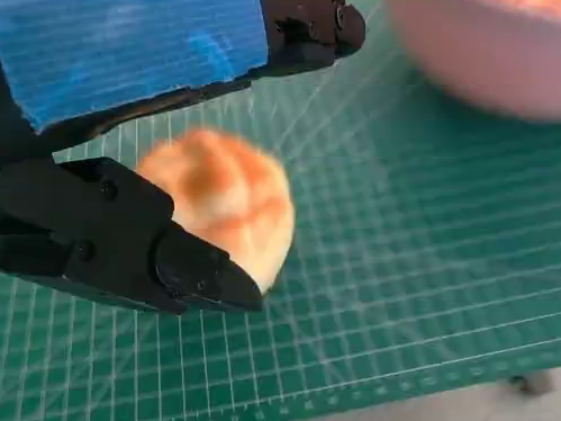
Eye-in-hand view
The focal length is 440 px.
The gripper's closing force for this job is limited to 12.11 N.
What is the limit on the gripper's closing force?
The closing force is limited to 12.11 N.
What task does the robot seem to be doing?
Picking up a bread-like item
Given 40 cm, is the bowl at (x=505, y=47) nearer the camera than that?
yes
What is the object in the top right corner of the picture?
It is a pink bowl, only partly in view.
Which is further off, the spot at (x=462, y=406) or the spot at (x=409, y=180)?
The spot at (x=409, y=180), it's more distant.
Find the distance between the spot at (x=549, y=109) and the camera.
It's about 19.2 cm away.
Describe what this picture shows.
A black gripper with blue tape on one jaw is around a round, bread-like item on a green cutting mat with white grid lines, with part of a pink bowl nearby.
